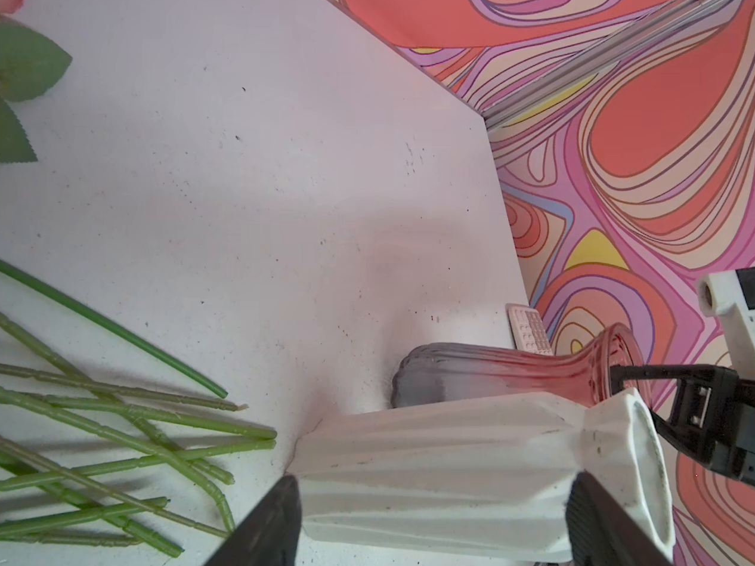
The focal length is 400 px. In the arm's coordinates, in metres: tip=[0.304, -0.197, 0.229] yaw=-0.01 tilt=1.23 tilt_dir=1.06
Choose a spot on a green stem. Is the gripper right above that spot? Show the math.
Green stem: pixel (243, 427)
Where the gripper would land: (95, 510)
Error right in the image ≈ 0.070 m
Error up in the image ≈ 0.046 m
Image right, in the arm's axes = (cos(yaw), sin(yaw)) = (cos(-0.01), sin(-0.01)) = (1.000, -0.010)
Image up, in the arm's axes = (-sin(yaw), cos(yaw)) = (0.010, 1.000)
Move = error right × image right + error up × image up = 0.070 × (1.000, -0.010) + 0.046 × (0.010, 1.000) = (0.070, 0.045) m
Goal = tip + move = (0.304, -0.197) + (0.070, 0.045) = (0.374, -0.152) m
Length of the move = √(0.070² + 0.045²) = 0.083 m
Lined up (within 0.02 m)? 0.083 ≥ 0.02, so no
